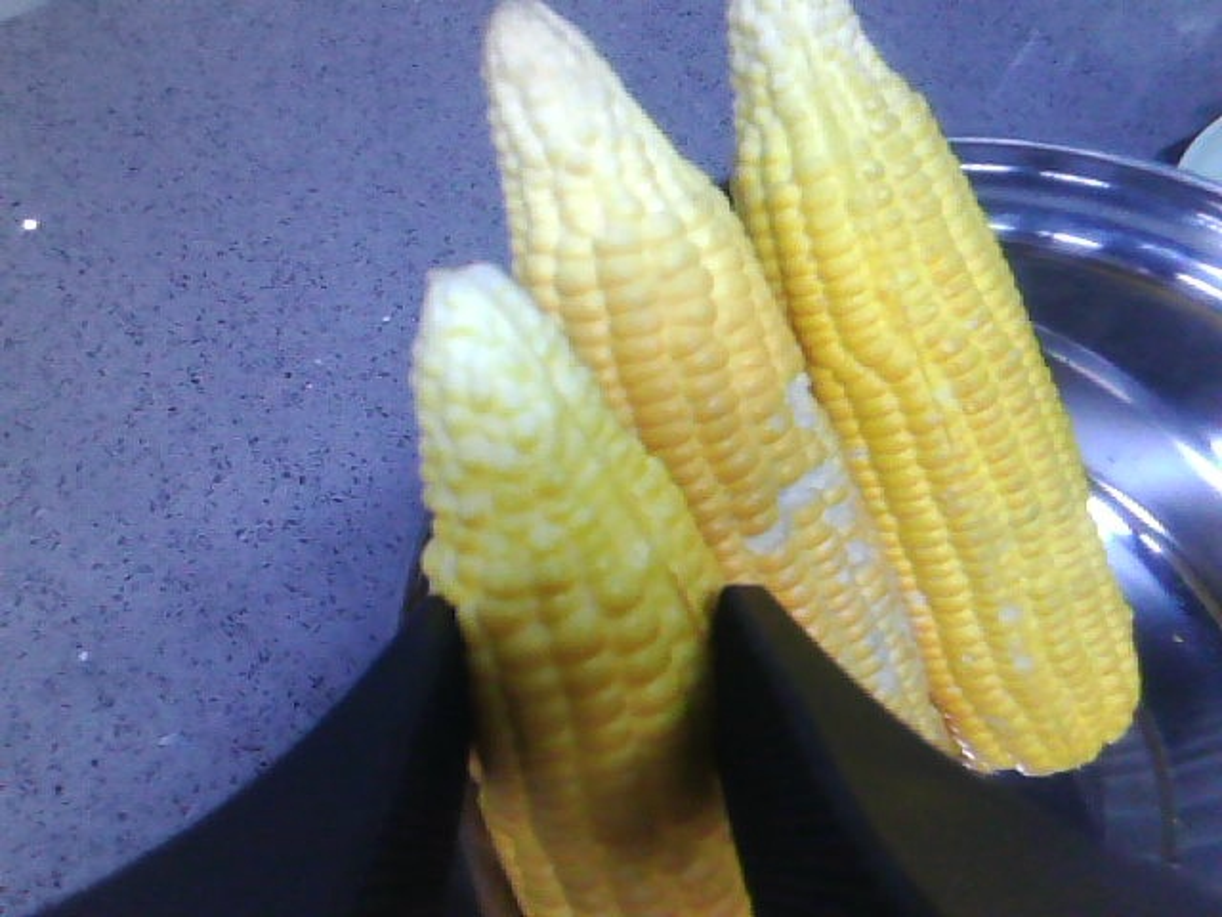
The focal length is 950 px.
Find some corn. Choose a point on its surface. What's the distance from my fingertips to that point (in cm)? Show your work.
Where the fingertips would meet: at (592, 655), depth ~ 12.0 cm
Corn: at (579, 574), depth ~ 10.5 cm
Forward = object depth - fingertip depth = 10.5 - 12.0 = -1.5 cm
Right of the fingertips ~ -0.1 cm
Down from the fingertips ~ -1.3 cm
Total distance = sqrt(forward**2 + right**2 + down**2) = sqrt((-1.5)**2 + (-0.1)**2 + (-1.3)**2) = 2.0 cm
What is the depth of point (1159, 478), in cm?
23.9
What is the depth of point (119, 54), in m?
0.39
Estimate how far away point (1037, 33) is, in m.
0.44
